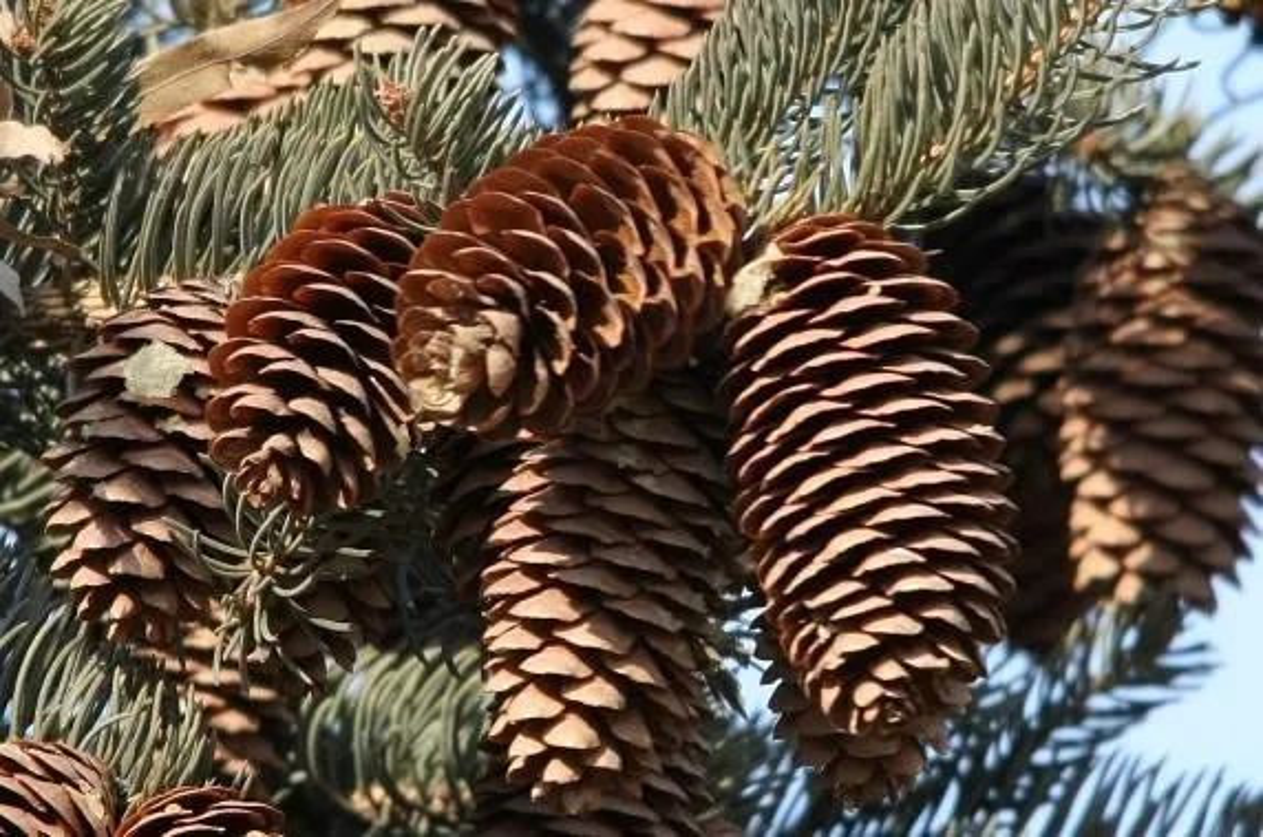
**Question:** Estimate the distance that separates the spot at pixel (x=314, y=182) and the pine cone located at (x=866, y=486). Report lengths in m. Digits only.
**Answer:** 0.119

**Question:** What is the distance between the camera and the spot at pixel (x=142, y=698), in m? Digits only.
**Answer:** 0.619

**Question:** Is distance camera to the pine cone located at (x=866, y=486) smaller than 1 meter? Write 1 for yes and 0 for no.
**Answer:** 1

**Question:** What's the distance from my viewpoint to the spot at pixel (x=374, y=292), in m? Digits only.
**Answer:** 0.599

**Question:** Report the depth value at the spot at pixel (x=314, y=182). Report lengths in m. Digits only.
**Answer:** 0.651

